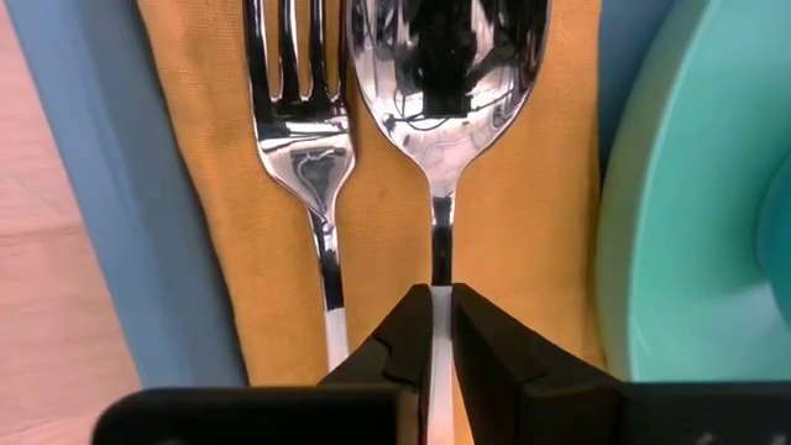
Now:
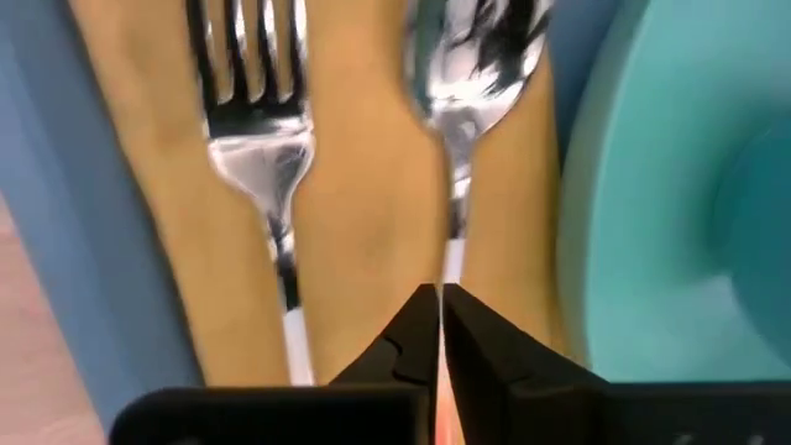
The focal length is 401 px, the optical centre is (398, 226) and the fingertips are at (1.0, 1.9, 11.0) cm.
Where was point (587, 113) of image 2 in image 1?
[633, 117]
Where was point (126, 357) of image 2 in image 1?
[177, 346]
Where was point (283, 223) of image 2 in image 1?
[325, 222]
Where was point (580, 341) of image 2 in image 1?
[621, 348]
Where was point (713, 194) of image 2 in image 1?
[758, 203]
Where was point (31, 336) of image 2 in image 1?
[91, 323]
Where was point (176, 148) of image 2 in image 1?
[228, 147]
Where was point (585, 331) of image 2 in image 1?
[627, 338]
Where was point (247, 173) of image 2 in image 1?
[294, 173]
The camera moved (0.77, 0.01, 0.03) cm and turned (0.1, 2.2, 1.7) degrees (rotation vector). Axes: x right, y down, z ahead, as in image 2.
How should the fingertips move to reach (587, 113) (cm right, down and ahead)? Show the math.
Same point in image 1: (633, 117)
Lens distortion: small
Without the rotation = (633, 117) rotated by (-0.1, -2.2, -1.7) degrees = (609, 113)
Shift in x = 609 - 587 = 22 px
Pixels from centre = 609 - 398 = 211 px
Depth = (focal length × move right - pixels from centre × move ahead) / shift = (401 × 0.77 - 211 × 0.03) / 22 = (308.77 - 6.33) / 22 = 302.44 / 22 = 13.7 cm
Right of the camera = (x - centre x) × depth / focal length = (587 - 398) × 13.7 / 401 = 6.5 cm
Down from the camera = (y - centre y) × depth / focal length = (113 - 226) × 13.7 / 401 = -3.9 cm
From the fingertips = (right, down, depth) - fingertips = (6.5, -3.9, 13.7) - (1.0, 1.9, 11.0) = (5.5, -5.8, 2.7) cm
Would closing now pinch that exact spot? no
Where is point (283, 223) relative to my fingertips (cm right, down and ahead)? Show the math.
Same point in image 1: (325, 222)
Lens distortion: small
Without the rotation = (325, 222) rotated by (-0.1, -2.2, -1.7) degrees = (309, 225)
Shift in x = 309 - 283 = 26 px
Pixels from centre = 309 - 398 = -89 px
Depth = (focal length × move right - pixels from centre × move ahead) / shift = (401 × 0.77 - (-89) × 0.03) / 26 = (308.77 - (-2.67)) / 26 = 311.44 / 26 = 12.0 cm
Right of the camera = (x - centre x) × depth / focal length = (283 - 398) × 12.0 / 401 = -3.4 cm
Down from the camera = (y - centre y) × depth / focal length = (223 - 226) × 12.0 / 401 = -0.1 cm
From the fingertips = (right, down, depth) - fingertips = (-3.4, -0.1, 12.0) - (1.0, 1.9, 11.0) = (-4.4, -2.0, 1.0) cm
Would closing now pinch that exact spot? no
